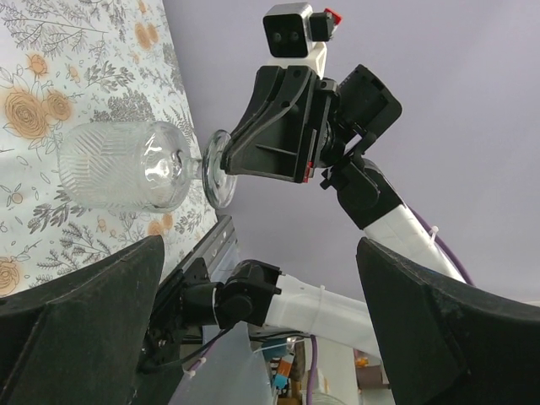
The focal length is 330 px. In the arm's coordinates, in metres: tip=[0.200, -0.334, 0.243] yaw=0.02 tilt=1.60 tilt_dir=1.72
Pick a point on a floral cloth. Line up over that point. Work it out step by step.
Floral cloth: at (83, 61)
Going straight down, the gripper lands: left of the picture
Error right in the picture ≈ -0.038 m (as if seen from straight overhead; perspective puts the point's pixel right of the landing spot)
Error up in the picture ≈ 0.283 m
Picture right, in the arm's axes = (cos(yaw), sin(yaw)) = (cos(0.02), sin(0.02)) = (1.000, 0.020)
Picture up, in the arm's axes = (-sin(yaw), cos(yaw)) = (-0.020, 1.000)
Move = error right × picture right + error up × picture up = -0.038 × (1.000, 0.020) + 0.283 × (-0.020, 1.000) = (-0.044, 0.282) m
New position = tip + move = (0.200, -0.334) + (-0.044, 0.282) = (0.156, -0.052) m
Distance to move = √((-0.044)² + 0.282²) = 0.285 m
Lined up already (within 0.02 m)? 0.285 ≥ 0.02, so no
